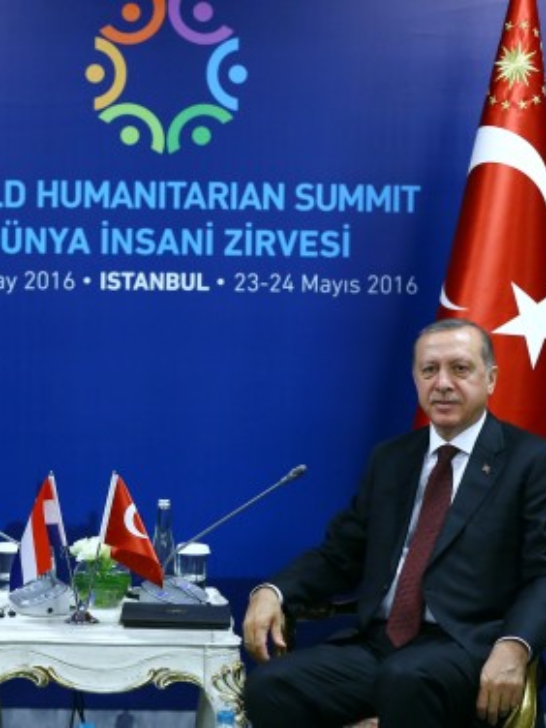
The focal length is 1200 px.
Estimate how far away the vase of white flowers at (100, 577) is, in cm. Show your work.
Opposite edges: (97, 536), (97, 609)
Actual size ~ 20.5 cm
Size in the image = 609 - 536 = 73 px
Depth = focal length * actual size / size in the image = 1200 * 20.5 / 73 = 337.0 cm
